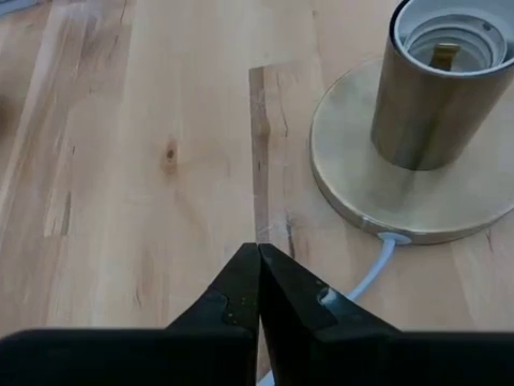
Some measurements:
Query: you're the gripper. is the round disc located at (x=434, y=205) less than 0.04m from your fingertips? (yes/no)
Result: No
